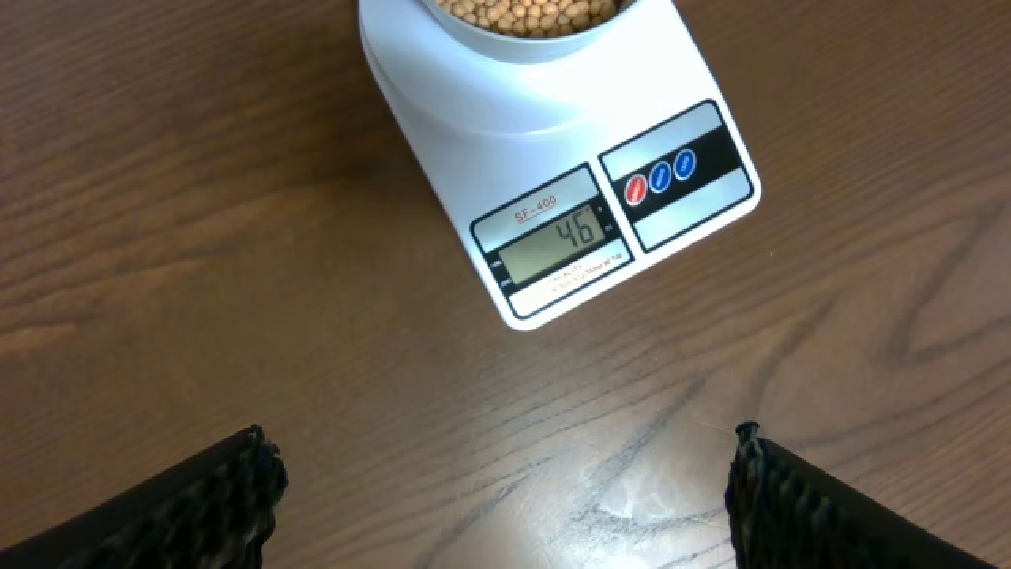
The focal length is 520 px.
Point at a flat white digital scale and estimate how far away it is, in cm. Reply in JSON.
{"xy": [537, 158], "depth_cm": 25.3}
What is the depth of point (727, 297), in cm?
27.8
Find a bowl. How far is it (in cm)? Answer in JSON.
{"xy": [522, 46], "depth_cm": 21.0}
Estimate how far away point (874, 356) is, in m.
0.281
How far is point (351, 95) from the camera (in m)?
0.273
